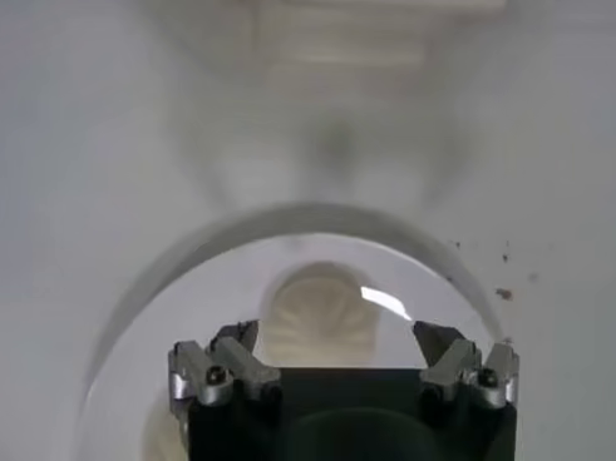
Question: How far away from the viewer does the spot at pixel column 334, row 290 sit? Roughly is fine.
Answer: 29 cm

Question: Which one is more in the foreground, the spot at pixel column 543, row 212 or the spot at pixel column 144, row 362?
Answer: the spot at pixel column 144, row 362

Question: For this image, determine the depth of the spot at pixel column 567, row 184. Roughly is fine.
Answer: 33 cm

